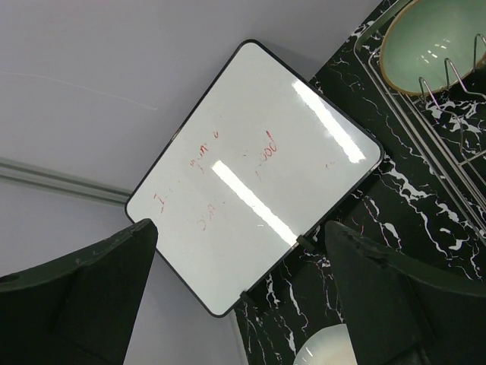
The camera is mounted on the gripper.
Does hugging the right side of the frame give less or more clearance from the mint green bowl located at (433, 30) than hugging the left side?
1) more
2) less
2
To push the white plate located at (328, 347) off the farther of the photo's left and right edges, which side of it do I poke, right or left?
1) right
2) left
1
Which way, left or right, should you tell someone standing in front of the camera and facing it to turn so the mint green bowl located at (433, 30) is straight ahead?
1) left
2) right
1
